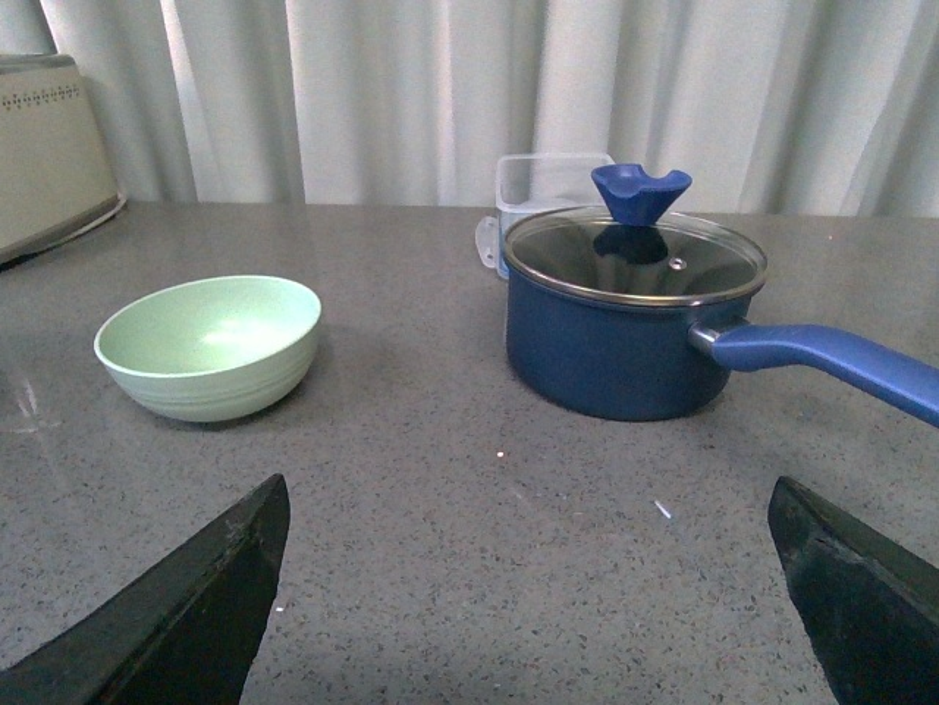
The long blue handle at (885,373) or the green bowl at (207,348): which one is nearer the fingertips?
The long blue handle.

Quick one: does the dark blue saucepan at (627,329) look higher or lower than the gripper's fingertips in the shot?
Higher.

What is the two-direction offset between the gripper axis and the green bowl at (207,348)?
200 mm left and 135 mm down.

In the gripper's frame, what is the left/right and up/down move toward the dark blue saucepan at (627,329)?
81 mm right and 82 mm down.

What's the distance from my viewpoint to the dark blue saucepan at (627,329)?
332 mm.

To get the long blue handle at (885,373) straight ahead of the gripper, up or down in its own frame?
Down.

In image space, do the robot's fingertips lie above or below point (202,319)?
Below.

